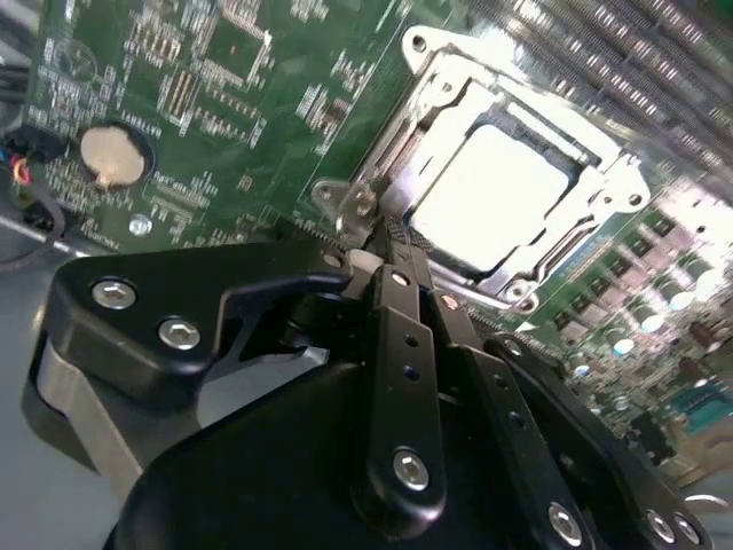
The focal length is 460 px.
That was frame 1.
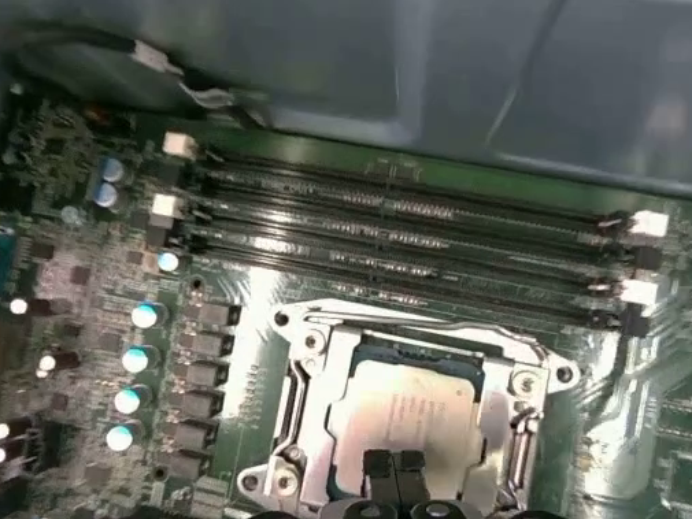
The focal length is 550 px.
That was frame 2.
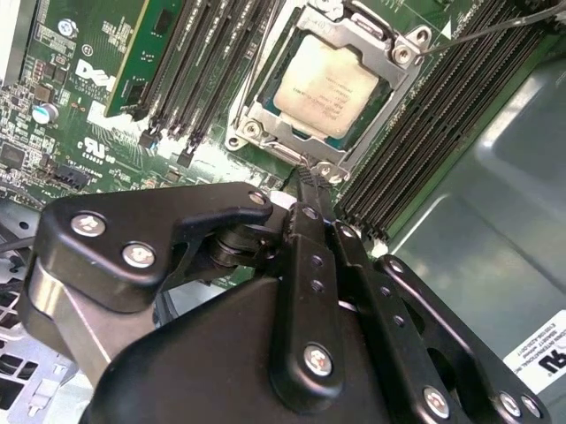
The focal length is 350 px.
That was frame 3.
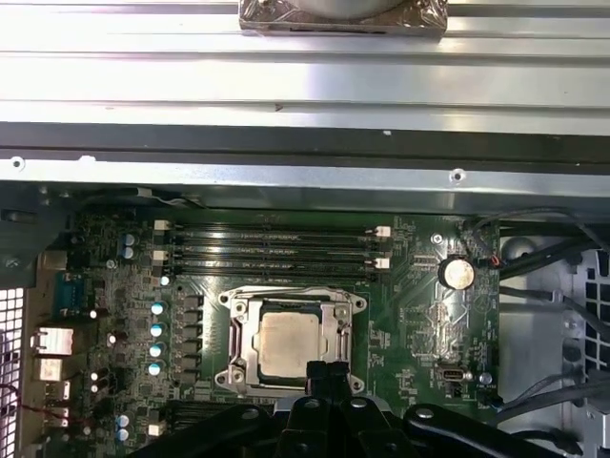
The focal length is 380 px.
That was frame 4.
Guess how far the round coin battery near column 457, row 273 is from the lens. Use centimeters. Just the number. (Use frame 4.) 25.5
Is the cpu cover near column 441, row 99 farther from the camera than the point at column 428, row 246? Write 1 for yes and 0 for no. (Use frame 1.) 0
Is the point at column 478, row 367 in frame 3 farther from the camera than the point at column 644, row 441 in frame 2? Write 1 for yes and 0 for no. 0
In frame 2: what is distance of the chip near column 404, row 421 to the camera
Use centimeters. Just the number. 17.0
